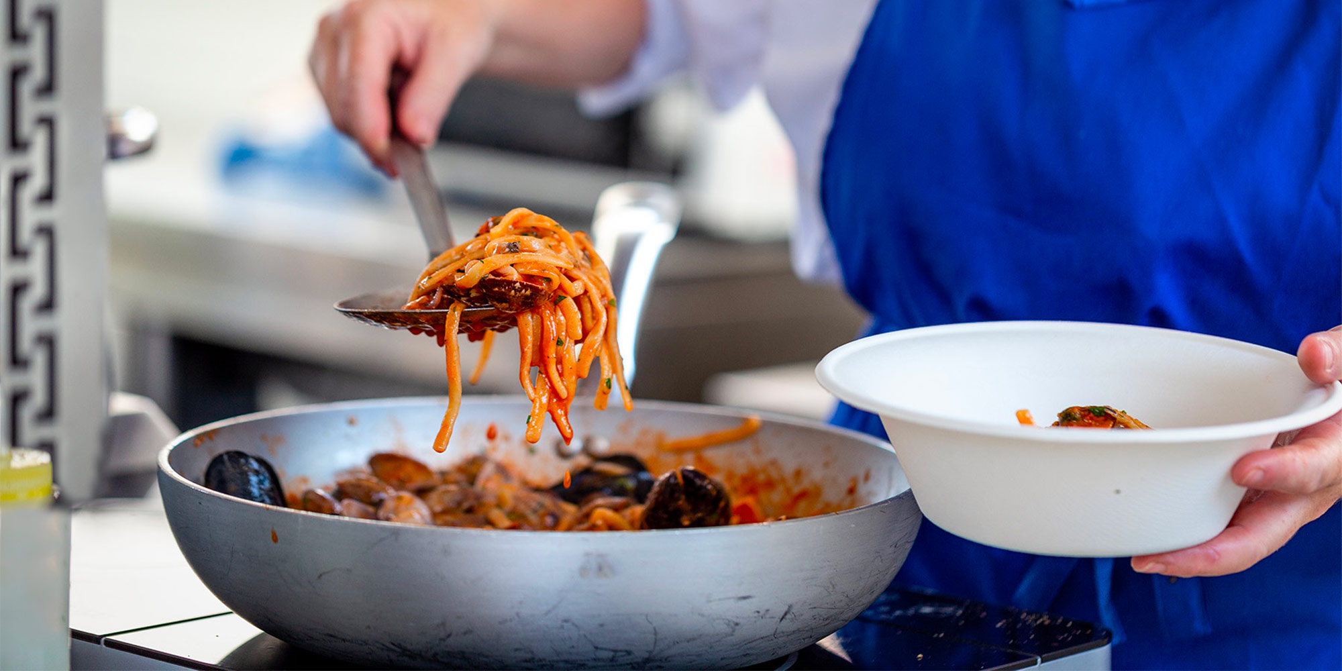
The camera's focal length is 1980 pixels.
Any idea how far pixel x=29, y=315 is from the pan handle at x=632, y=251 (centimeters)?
Somewhere around 28.1 centimeters.
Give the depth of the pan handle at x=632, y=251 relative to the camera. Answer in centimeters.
93.4 centimeters from the camera.
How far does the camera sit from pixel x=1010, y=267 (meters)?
Somewhere near 0.928 meters.
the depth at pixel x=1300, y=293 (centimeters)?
Close to 84.0 centimeters.
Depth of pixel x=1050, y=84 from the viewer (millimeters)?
Looks like 914 millimeters.
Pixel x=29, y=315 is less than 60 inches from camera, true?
yes
